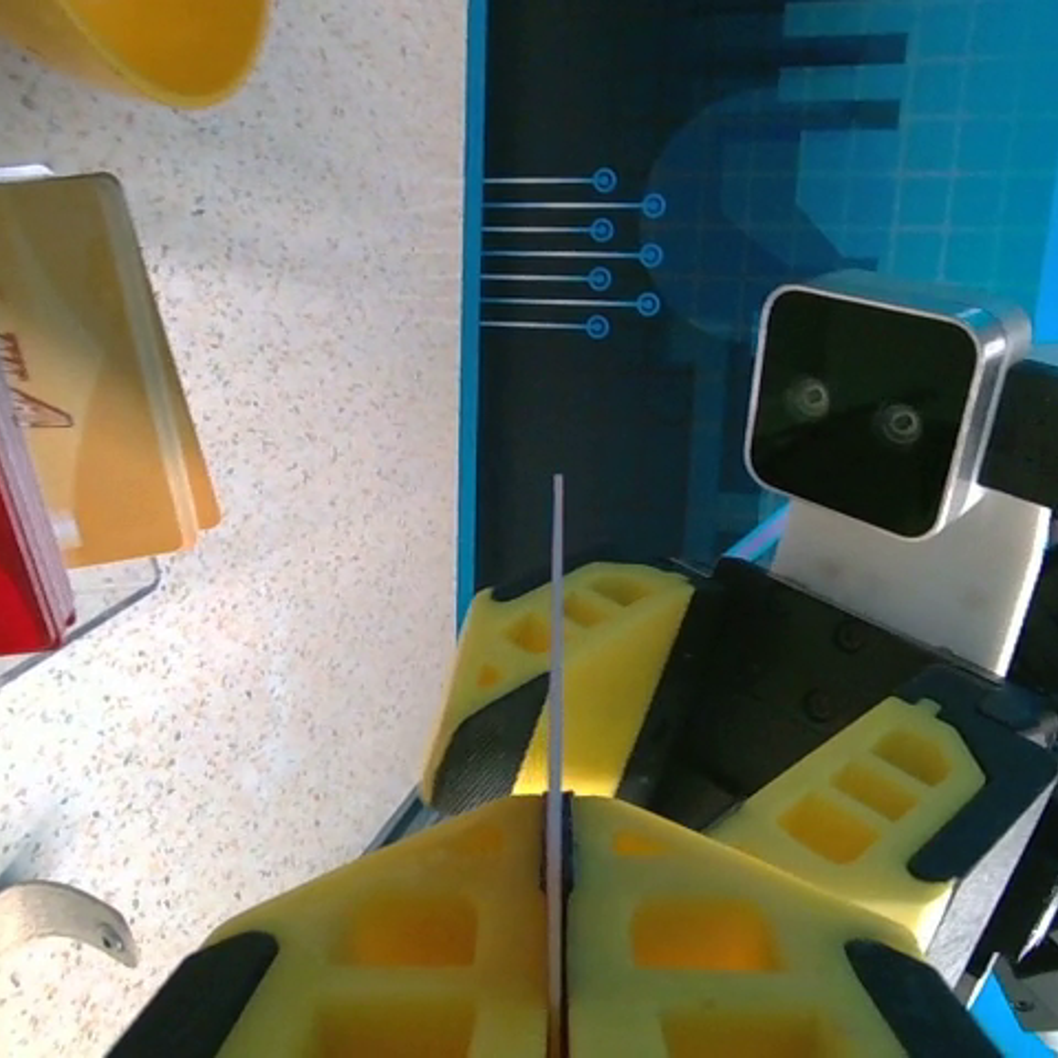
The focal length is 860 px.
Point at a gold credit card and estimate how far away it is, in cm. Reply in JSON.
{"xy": [84, 347], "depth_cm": 18.5}
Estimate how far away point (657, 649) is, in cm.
16.5
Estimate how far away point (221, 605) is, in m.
0.36
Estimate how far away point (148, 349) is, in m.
0.19
